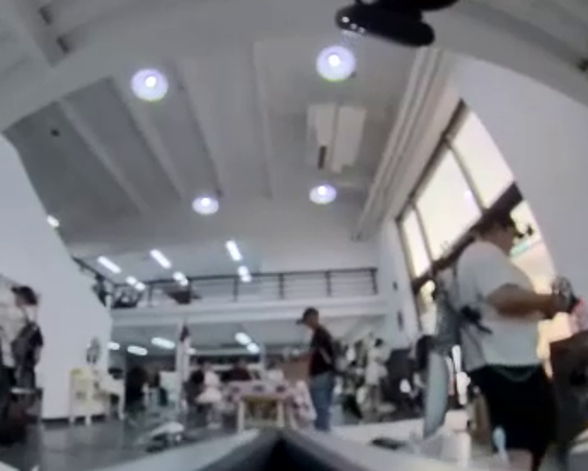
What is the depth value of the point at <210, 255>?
Around 703.3 cm.
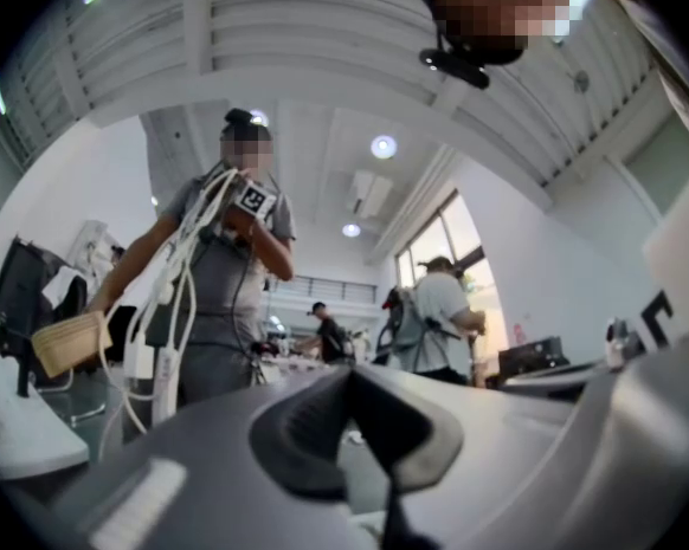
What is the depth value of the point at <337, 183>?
Around 542.6 cm.
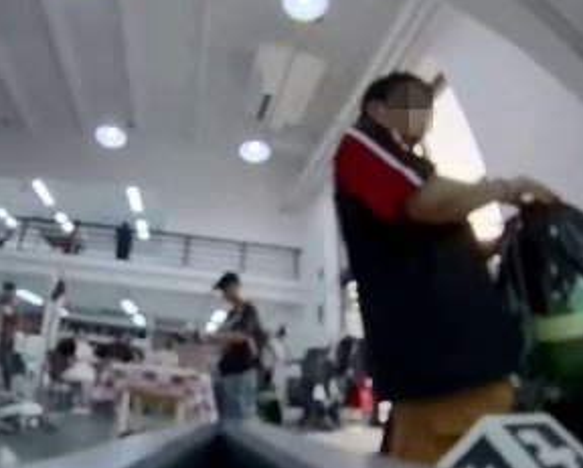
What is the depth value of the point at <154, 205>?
Around 654.8 cm.
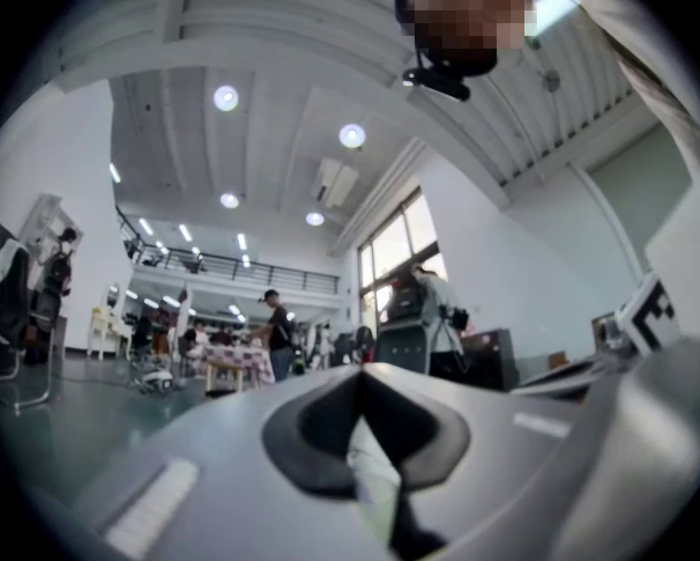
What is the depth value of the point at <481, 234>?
Around 209.7 cm.
